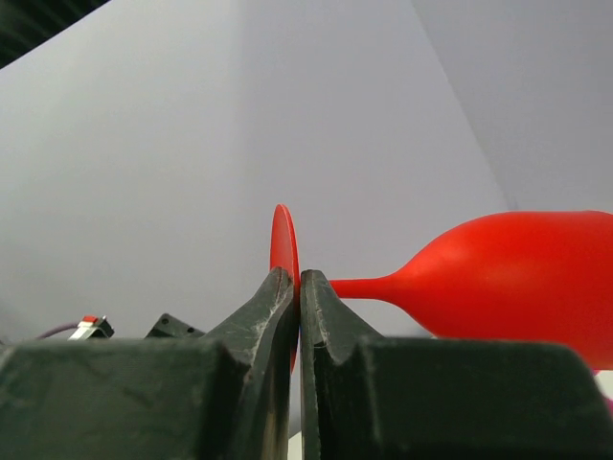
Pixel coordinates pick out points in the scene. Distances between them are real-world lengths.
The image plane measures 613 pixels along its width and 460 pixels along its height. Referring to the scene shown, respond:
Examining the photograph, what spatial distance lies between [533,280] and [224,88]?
0.637 m

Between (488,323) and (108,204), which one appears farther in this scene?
(108,204)

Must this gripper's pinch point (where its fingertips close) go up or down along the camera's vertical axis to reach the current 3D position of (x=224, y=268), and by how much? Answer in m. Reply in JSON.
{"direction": "down", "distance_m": 0.066}

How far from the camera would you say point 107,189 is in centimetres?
67.8

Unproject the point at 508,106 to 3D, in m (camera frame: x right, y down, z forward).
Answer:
(0.374, -0.220, 0.682)

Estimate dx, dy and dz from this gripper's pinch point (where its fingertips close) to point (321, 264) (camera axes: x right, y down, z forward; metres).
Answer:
(0.040, 0.061, 0.659)

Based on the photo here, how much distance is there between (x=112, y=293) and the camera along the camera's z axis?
0.728 metres

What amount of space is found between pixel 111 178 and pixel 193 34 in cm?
29.5

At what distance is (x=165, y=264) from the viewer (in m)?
0.735

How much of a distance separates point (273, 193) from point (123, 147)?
284mm

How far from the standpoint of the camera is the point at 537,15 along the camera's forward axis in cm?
52.5

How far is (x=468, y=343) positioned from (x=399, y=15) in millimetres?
811

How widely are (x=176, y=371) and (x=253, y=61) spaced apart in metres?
0.722

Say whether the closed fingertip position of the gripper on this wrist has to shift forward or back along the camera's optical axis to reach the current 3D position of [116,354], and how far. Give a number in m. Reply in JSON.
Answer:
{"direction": "back", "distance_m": 0.116}

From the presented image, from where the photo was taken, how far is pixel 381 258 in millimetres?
837

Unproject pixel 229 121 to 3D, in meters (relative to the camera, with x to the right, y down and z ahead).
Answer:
(-0.138, -0.195, 0.694)

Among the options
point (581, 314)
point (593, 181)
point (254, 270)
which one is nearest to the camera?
point (581, 314)

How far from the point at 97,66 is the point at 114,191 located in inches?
8.37

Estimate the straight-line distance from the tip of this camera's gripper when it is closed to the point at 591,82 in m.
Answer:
0.587

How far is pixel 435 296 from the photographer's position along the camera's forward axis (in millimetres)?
168

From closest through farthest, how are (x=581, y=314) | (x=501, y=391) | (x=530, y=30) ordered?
(x=501, y=391)
(x=581, y=314)
(x=530, y=30)

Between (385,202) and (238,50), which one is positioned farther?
(385,202)

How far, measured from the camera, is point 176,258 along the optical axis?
737mm

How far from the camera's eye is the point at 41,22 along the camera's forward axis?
6.899 feet

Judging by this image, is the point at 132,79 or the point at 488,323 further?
the point at 132,79

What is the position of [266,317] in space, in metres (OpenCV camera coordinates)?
(-0.009, 0.022, 0.091)

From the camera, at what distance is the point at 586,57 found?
50.2 centimetres
